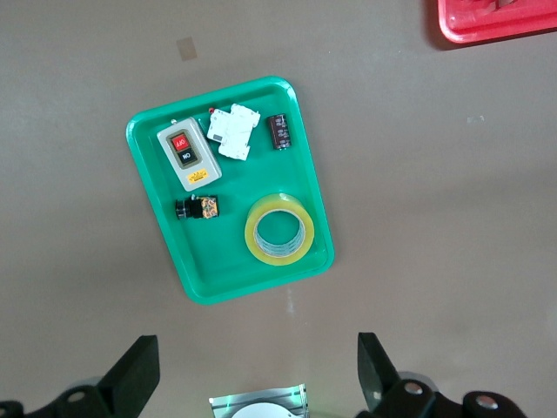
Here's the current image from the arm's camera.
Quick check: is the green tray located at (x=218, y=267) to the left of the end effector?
Yep
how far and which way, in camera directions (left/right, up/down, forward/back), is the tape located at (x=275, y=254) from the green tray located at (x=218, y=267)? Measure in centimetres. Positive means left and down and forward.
[-10.3, -2.9, -4.3]
